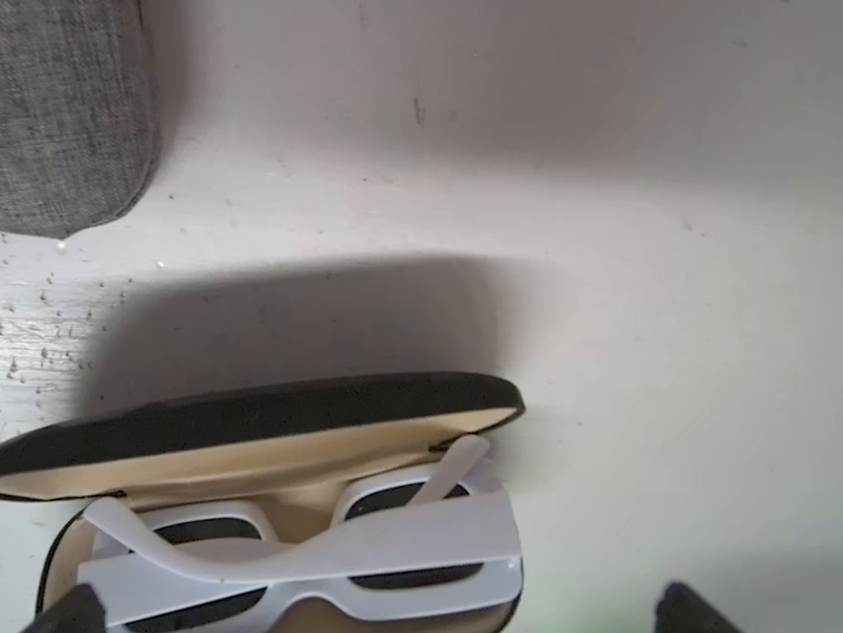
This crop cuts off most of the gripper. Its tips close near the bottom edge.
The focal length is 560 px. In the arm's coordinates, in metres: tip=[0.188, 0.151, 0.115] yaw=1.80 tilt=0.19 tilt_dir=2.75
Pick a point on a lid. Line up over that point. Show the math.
Lid: pixel (199, 447)
Where the gripper would land: (347, 395)
Error right in the image ~ -0.041 m
Error up in the image ~ -0.006 m
Image right, in the arm's axes = (cos(yaw), sin(yaw)) = (cos(1.80), sin(1.80)) = (-0.227, 0.974)
Image up, in the arm's axes = (-sin(yaw), cos(yaw)) = (-0.974, -0.227)
Move = error right * image right + error up * image up = -0.041 * (-0.227, 0.974) + (-0.006) * (-0.974, -0.227) = (0.015, -0.039) m
Target = tip + move = (0.188, 0.151) + (0.015, -0.039) = (0.203, 0.112) m
Length of the move = sqrt(0.015**2 + (-0.039)**2) = 0.042 m
Lined up before the move (within 0.02 m)? 0.042 >= 0.02, so no
